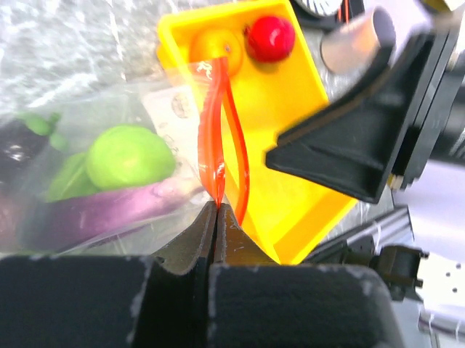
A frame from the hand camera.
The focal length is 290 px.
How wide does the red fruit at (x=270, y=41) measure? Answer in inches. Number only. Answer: 2.9
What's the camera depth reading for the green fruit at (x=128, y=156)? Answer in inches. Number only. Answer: 9.6
